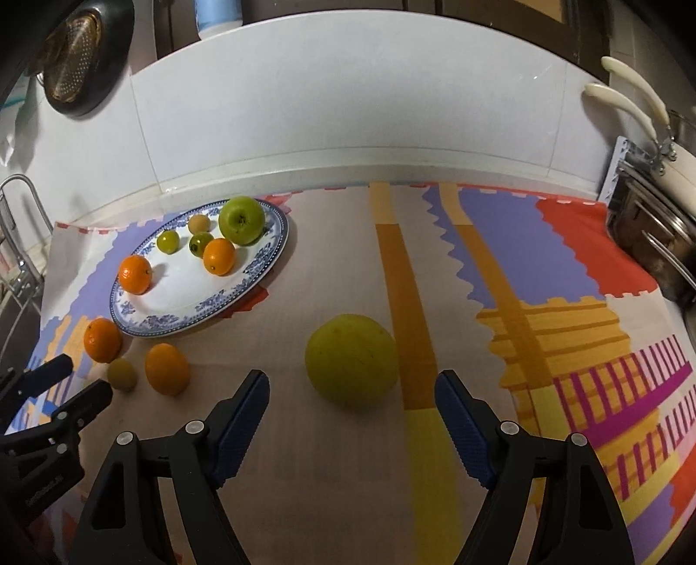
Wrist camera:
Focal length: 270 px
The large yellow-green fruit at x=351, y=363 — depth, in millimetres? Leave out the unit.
121
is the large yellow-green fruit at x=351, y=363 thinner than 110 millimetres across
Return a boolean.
true
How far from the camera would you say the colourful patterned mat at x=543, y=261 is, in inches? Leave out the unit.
9.0
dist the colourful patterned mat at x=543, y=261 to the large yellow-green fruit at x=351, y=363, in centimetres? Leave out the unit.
24.0
